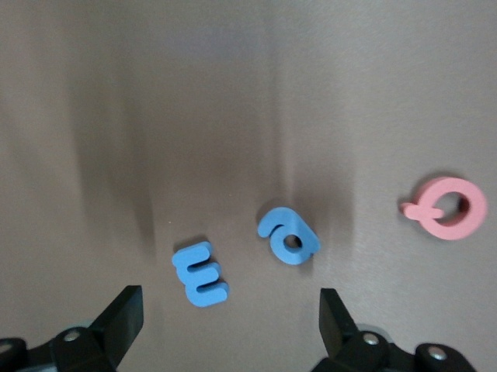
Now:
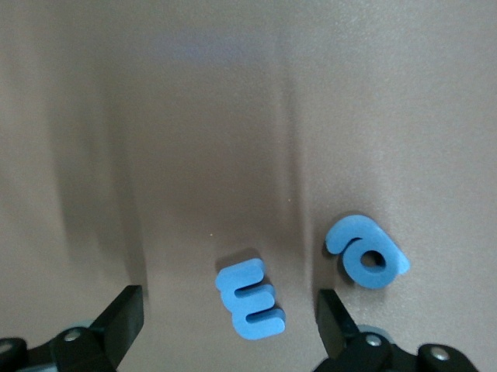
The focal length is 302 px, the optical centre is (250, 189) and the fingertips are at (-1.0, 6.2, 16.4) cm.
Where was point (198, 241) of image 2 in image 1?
[160, 227]
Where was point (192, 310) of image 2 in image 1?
[154, 283]
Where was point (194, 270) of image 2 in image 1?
[156, 251]
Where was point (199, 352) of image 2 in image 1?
[162, 314]
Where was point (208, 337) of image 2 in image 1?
[167, 305]
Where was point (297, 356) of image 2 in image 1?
[238, 320]
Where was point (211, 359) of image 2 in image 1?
[170, 323]
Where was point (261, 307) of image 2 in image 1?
[208, 280]
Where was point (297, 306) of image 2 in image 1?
[238, 279]
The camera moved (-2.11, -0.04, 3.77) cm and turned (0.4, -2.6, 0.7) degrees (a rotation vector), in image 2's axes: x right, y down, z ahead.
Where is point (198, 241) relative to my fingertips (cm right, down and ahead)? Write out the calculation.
Same point in image 1: (160, 227)
Lens distortion: small
With the camera's turn undone = (160, 227) rotated by (-0.4, 2.6, -0.7) degrees = (175, 230)
Disparity in x = 175 − 198 = -23 px
Pixels from centre = 175 − 250 = -75 px
Depth = (focal length × move right − pixels from centre × move ahead) ÷ disparity = (302 × (-2.11) − (-75) × 3.77) ÷ (-23) = (-637.22 − (-282.75)) ÷ (-23) = -354.47 ÷ (-23) = 15.4 cm
Right of the camera = (x − centre x) × depth ÷ focal length = (198 − 250) × 15.4 ÷ 302 = -2.7 cm
Down from the camera = (y − centre y) × depth ÷ focal length = (241 − 189) × 15.4 ÷ 302 = 2.7 cm
From the fingertips = (right, down, depth) − fingertips = (-2.7, 2.7, 15.4) − (-1.0, 6.2, 16.4) = (-1.7, -3.5, -1.0) cm
Between the fingers? no
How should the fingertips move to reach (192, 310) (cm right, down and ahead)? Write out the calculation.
Same point in image 1: (154, 283)
Lens distortion: small
With the camera's turn undone = (154, 283) rotated by (-0.4, 2.6, -0.7) degrees = (170, 285)
Disparity in y = 285 − 310 = -25 px
Pixels from centre = 285 − 189 = 96 px
Depth = (focal length × move down − pixels from centre × move ahead) ÷ disparity = (302 × (-0.04) − 96 × 3.77) ÷ (-25) = (-12.08 − 361.92) ÷ (-25) = -374 ÷ (-25) = 15.0 cm
Right of the camera = (x − centre x) × depth ÷ focal length = (192 − 250) × 15.0 ÷ 302 = -2.9 cm
Down from the camera = (y − centre y) × depth ÷ focal length = (310 − 189) × 15.0 ÷ 302 = 6.0 cm
From the fingertips = (right, down, depth) − fingertips = (-2.9, 6.0, 15.0) − (-1.0, 6.2, 16.4) = (-1.9, -0.2, -1.4) cm
Between the fingers? yes
